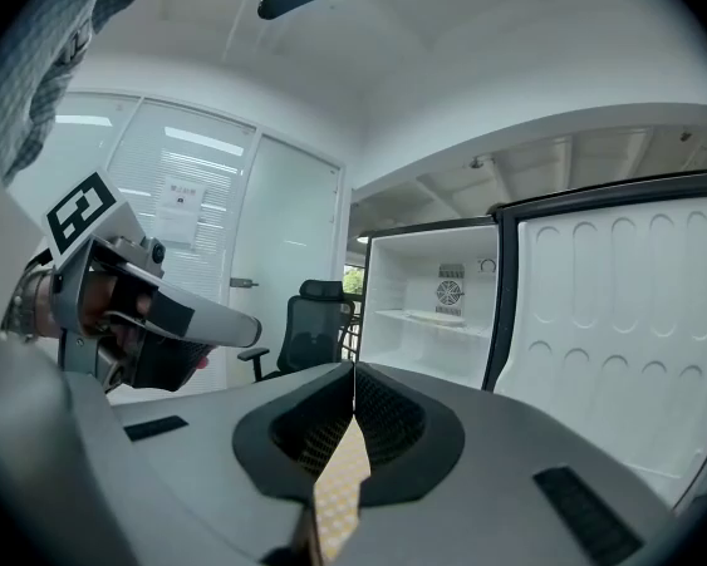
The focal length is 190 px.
Q1. How far away does pixel (x=342, y=260) sit from the point where this was shot?
A1. 1.93 meters

Q2. Pixel (x=335, y=275) is less than 3.6 meters from camera, true? Write 1 for yes and 0 for no.
A2. 1

Q3. Work out whether pixel (x=403, y=241) or pixel (x=215, y=256) is the more distant one.
A3. Pixel (x=215, y=256)

Q4. Can you tell how far pixel (x=281, y=364) is from the camera?
A4. 1.23 meters

Q5. Is the camera closer to pixel (x=472, y=344) than to pixel (x=251, y=197)? Write 1 for yes and 0 for no.
A5. 1

Q6. How distant is pixel (x=215, y=256) from pixel (x=281, y=364)?
A6. 0.92 meters

